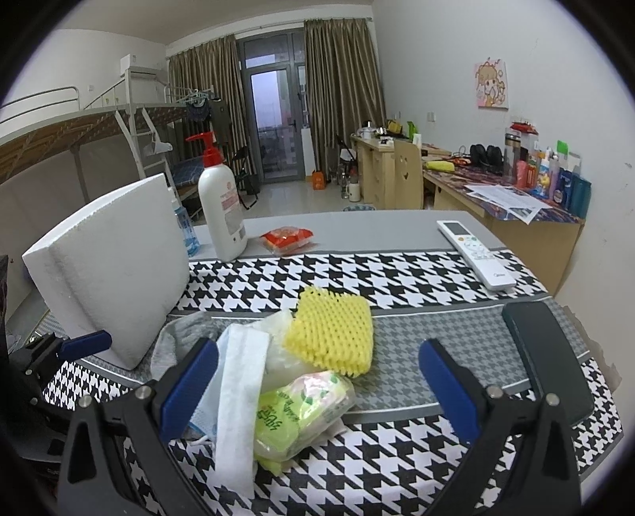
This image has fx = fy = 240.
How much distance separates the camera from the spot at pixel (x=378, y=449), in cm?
around 12.9 cm
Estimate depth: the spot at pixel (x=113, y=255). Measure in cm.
around 16.7 cm
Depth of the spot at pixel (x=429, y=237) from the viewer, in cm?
around 36.1 cm
